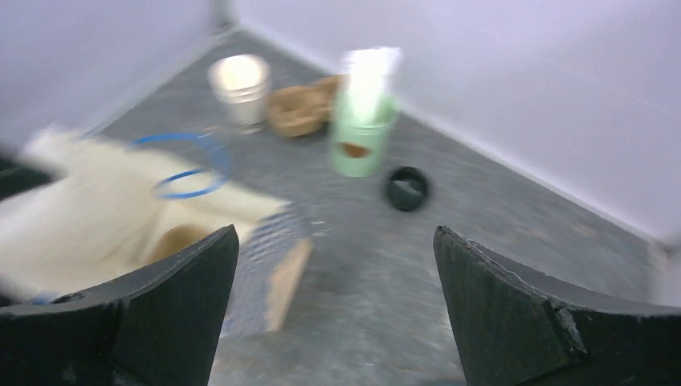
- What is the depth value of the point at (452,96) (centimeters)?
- approximately 75.0 centimeters
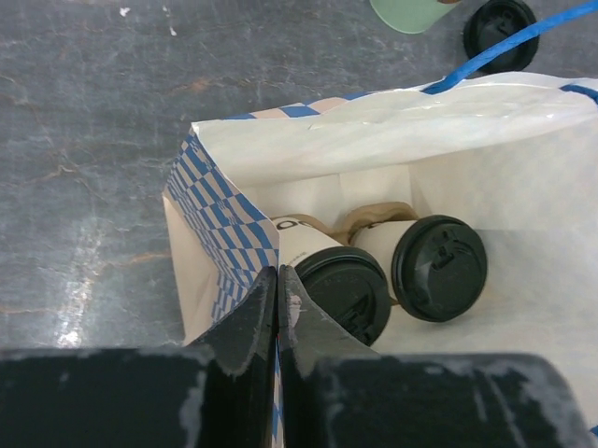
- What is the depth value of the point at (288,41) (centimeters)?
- approximately 43.5 centimeters
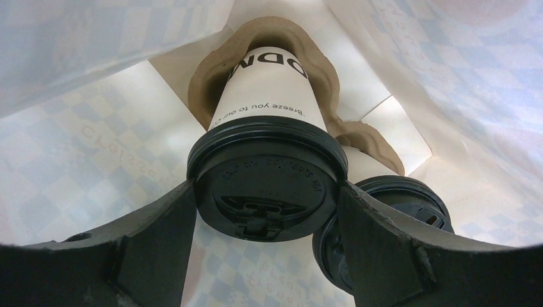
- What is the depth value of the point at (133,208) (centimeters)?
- approximately 25.3 centimeters
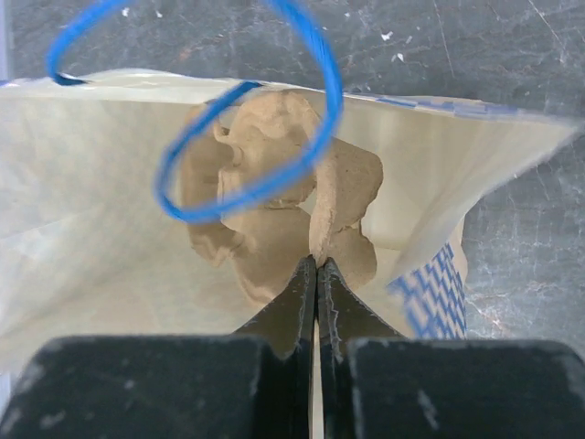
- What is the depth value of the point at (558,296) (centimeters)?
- approximately 35.7 centimeters
